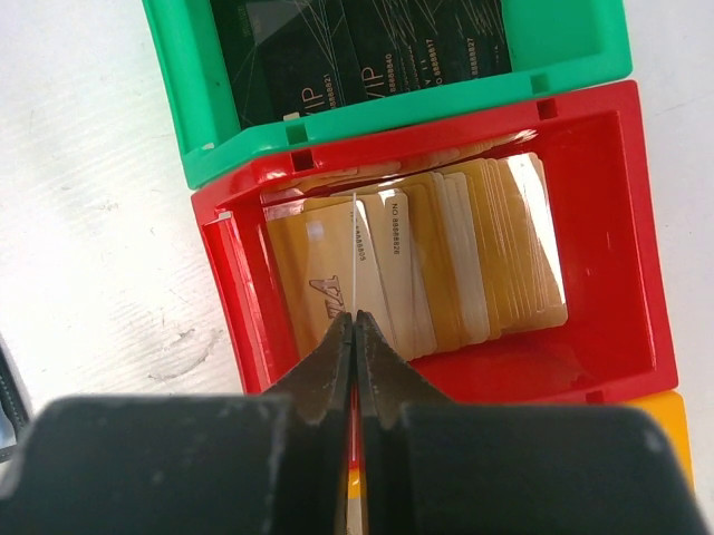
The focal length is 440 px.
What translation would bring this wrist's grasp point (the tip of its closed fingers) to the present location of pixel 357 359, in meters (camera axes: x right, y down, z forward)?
(0.001, 0.003, -0.045)

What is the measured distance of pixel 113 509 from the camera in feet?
0.095

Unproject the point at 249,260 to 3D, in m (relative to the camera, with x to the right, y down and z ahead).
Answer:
(-0.048, -0.006, 0.193)

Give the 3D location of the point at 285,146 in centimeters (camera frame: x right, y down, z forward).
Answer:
(-2.6, -4.5, 15.4)

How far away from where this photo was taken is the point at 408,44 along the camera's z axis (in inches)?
8.36

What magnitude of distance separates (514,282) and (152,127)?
20.5 cm

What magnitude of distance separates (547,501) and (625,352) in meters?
0.182

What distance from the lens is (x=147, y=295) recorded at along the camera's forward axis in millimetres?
234

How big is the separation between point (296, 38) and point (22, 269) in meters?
0.187

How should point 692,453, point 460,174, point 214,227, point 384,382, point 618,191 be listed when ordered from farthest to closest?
point 692,453 → point 460,174 → point 214,227 → point 618,191 → point 384,382

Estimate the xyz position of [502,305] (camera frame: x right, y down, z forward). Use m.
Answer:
(0.075, 0.017, 0.225)

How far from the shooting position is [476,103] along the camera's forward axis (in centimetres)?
15.5

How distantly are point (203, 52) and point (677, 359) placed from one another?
296mm

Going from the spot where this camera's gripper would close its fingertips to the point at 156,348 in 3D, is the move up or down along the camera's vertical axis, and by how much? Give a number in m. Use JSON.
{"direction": "down", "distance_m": 0.023}

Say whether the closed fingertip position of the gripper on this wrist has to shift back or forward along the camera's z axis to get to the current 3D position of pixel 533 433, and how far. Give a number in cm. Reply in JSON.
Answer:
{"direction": "back", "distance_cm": 11.7}

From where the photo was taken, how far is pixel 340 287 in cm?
22.5

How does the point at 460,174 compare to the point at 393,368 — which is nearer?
the point at 393,368

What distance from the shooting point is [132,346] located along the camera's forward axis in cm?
23.6

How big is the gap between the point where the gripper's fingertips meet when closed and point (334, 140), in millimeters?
65

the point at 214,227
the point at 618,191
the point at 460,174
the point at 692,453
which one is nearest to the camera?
the point at 618,191

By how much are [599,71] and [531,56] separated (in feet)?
0.187

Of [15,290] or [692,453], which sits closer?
[15,290]

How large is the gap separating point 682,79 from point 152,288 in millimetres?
308

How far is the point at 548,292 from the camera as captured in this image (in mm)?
225

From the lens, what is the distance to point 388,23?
0.211m

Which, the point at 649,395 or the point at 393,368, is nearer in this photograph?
the point at 393,368

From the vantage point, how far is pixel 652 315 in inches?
6.65
